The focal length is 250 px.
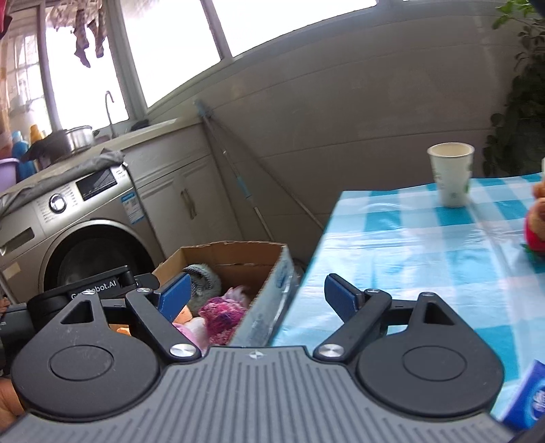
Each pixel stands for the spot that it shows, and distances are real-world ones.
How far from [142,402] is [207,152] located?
1.24 meters

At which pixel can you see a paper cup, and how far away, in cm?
(451, 177), 26.7 cm

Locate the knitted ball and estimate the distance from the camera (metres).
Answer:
[221,314], 0.285 metres

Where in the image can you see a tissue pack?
(531, 406)

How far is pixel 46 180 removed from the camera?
0.57 metres

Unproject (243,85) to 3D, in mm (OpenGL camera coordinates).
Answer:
(-65, 549, -979)

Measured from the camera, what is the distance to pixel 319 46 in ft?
2.45

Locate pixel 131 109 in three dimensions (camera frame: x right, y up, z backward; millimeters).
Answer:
(-836, 694, -1416)

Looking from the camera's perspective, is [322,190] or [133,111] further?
[133,111]

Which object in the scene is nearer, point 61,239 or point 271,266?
point 271,266

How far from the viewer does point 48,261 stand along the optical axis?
1.720ft

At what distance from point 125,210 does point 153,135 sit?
1.183 feet

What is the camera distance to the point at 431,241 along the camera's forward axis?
0.813 feet

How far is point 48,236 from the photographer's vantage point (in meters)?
0.55

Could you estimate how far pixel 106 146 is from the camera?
2.530 feet

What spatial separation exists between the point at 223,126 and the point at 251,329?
1.05 m

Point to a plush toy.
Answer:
(536, 222)

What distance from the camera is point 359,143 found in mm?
846

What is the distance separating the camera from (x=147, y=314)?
0.07m

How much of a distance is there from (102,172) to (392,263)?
2.731 ft

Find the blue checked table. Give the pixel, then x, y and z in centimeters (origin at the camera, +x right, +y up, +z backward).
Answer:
[426, 245], at (19.3, -3.6, -24.5)

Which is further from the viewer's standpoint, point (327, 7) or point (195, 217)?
point (195, 217)
